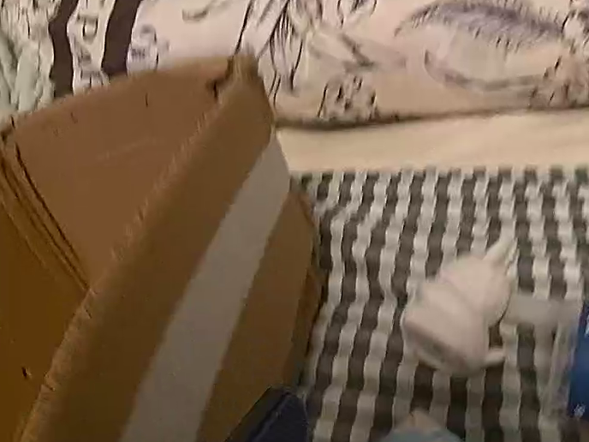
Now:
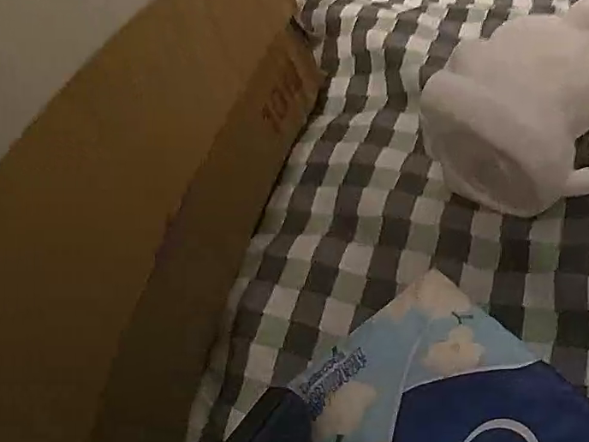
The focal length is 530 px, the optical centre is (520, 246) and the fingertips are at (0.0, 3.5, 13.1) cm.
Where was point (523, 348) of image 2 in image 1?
out of view
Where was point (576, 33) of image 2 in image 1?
[488, 269]
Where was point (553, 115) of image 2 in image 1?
[476, 319]
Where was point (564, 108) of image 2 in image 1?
[482, 315]
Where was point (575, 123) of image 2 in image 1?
[489, 321]
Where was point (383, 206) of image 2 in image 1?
[379, 370]
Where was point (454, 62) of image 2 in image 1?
[416, 292]
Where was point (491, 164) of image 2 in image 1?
[441, 349]
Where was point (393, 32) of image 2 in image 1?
[370, 247]
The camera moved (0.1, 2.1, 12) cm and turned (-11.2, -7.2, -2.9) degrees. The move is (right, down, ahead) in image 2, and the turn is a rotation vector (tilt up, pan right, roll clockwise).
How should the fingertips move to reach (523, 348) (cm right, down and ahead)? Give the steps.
Match in image 1: out of view, so can't triangulate
Depth by eye ≈ 11.5 cm
Right of the camera = (x − centre x) × depth / focal length = (523 − 520) × 11.5 / 530 = 0.1 cm
Down from the camera = (y − centre y) × depth / focal length = (348 − 246) × 11.5 / 530 = 2.2 cm
Offset = (right, down, depth) − fingertips = (0.1, 2.2, 11.5) − (0.0, 3.5, 13.1) = (0.1, -1.3, -1.6) cm
Between the fingers? maybe
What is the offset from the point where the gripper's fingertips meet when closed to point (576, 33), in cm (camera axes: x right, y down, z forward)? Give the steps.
Match in image 1: (488, 269)
Lens distortion: too large to triangulate
Depth by eye ≈ 14.6 cm
Right of the camera ≈ 1.6 cm
Down from the camera ≈ -6.2 cm
Offset = (right, down, depth) − fingertips = (1.6, -6.2, 14.6) − (0.0, 3.5, 13.1) = (1.6, -9.7, 1.5) cm
Between the fingers? no
